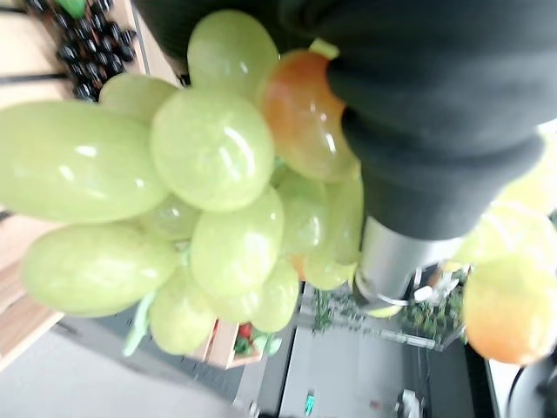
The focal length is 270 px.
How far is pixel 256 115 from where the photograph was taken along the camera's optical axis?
0.063 meters

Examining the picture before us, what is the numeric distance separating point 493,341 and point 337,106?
0.310ft

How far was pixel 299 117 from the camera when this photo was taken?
0.066 metres

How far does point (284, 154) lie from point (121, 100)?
0.168ft

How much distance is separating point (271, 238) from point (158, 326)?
0.054m

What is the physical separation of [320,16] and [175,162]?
41 mm

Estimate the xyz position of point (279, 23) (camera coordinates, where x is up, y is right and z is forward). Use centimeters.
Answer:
(4.9, -0.1, 6.7)

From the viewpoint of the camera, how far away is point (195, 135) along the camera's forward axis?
58 millimetres

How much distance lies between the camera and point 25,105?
0.056 meters

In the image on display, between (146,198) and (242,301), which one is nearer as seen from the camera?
(146,198)

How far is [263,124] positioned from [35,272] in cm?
6.6

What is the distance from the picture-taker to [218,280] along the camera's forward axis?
0.242ft

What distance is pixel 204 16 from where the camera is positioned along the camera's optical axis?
0.238 ft

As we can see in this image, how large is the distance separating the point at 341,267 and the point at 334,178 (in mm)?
36

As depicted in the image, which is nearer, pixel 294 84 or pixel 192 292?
pixel 294 84

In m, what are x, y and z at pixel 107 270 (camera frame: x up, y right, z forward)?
(-0.012, -0.046, 0.071)

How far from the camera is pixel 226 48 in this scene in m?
0.072

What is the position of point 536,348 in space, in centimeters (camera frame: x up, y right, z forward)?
(-4.0, 8.0, 8.6)

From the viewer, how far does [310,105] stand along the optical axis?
64 mm

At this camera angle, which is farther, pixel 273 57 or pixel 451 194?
pixel 273 57

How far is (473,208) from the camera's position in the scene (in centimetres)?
5.6
